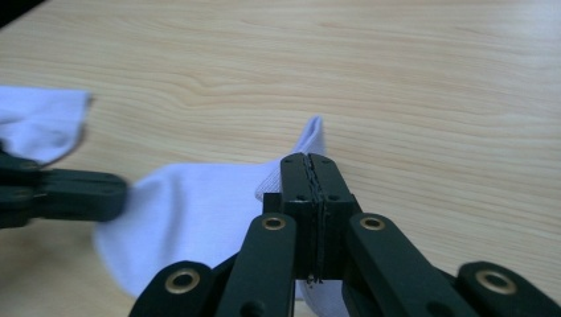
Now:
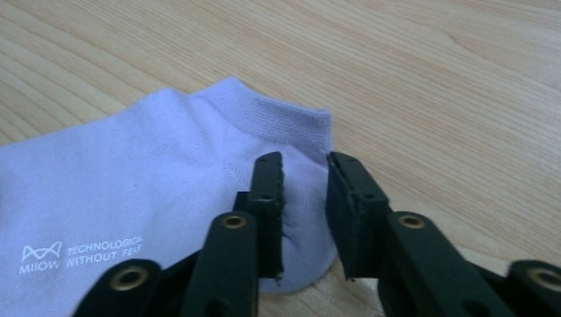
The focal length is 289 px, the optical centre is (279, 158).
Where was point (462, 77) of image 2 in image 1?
[242, 33]
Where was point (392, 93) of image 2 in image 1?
[210, 46]
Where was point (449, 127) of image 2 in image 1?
[231, 51]
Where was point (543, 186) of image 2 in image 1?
[261, 59]
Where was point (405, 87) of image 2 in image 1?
[217, 43]
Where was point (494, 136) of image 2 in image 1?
[248, 49]
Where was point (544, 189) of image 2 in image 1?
[262, 59]
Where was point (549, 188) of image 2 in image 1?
[264, 58]
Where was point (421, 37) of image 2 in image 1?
[229, 23]
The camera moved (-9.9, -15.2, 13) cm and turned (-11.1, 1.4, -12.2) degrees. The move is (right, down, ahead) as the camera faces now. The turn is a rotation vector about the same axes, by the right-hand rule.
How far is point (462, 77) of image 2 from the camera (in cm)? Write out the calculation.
Same point in image 1: (242, 33)
Lens distortion: small
Corrected for the turn = (242, 33) rotated by (11.1, -1.4, 12.2) degrees = (267, -47)
Shift in x = 267 - 462 = -195 px
Pixels from centre = 267 - 279 = -12 px
Depth = (focal length × move right - pixels from centre × move ahead) / shift = (289 × (-9.9) - (-12) × 13) / (-195) = (-2861.1 - (-156)) / (-195) = -2705.1 / (-195) = 13.9 cm
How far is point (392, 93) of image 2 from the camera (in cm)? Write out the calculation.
Same point in image 1: (210, 46)
Lens distortion: small
Corrected for the turn = (210, 46) rotated by (11.1, -1.4, 12.2) degrees = (229, -40)
Shift in x = 229 - 392 = -163 px
Pixels from centre = 229 - 279 = -50 px
Depth = (focal length × move right - pixels from centre × move ahead) / shift = (289 × (-9.9) - (-50) × 13) / (-163) = (-2861.1 - (-650)) / (-163) = -2211.1 / (-163) = 13.6 cm
